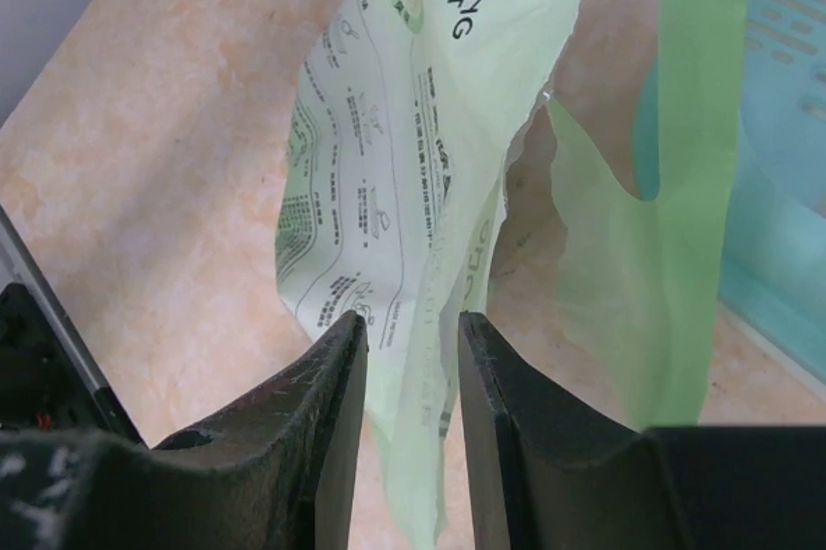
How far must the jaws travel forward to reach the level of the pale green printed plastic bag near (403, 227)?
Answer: Still 9.6 cm.
